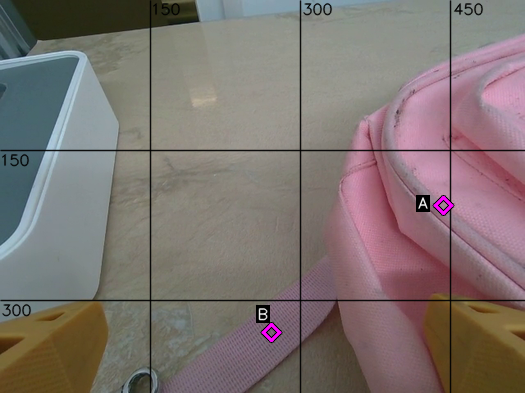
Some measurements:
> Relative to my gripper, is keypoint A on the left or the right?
right
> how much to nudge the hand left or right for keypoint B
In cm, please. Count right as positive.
+0.3
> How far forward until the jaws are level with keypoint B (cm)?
3.8
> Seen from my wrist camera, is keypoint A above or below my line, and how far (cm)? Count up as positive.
+2.6
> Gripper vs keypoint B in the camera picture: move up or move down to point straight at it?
down
